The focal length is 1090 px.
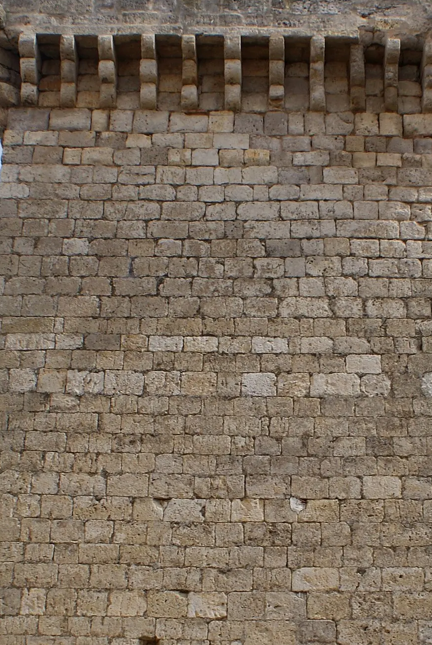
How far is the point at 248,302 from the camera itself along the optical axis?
30.8ft

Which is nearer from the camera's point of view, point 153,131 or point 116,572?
point 116,572

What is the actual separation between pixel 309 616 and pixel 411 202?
12.5 feet

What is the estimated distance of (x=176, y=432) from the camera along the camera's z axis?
8967mm

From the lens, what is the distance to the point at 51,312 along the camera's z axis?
9.44 metres

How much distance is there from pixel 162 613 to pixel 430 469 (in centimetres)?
245

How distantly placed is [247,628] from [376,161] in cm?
433

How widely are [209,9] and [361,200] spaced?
231cm

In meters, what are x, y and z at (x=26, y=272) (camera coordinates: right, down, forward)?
(-1.65, -0.42, 9.61)

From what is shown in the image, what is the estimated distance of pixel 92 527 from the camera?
8703 mm

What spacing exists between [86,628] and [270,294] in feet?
10.4

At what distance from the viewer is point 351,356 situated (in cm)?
917

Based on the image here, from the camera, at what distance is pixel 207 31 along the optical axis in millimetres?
10120

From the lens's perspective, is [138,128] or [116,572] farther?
[138,128]

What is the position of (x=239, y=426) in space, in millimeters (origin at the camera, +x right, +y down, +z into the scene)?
(196, 863, 8972)

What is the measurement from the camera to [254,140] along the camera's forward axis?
10.0 m

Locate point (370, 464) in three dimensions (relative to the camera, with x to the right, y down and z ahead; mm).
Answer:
(1267, 1160, 8804)

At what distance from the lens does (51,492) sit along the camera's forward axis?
8828 mm

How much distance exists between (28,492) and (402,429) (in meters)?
3.09

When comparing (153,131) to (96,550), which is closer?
(96,550)

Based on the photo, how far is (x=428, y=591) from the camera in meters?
8.42
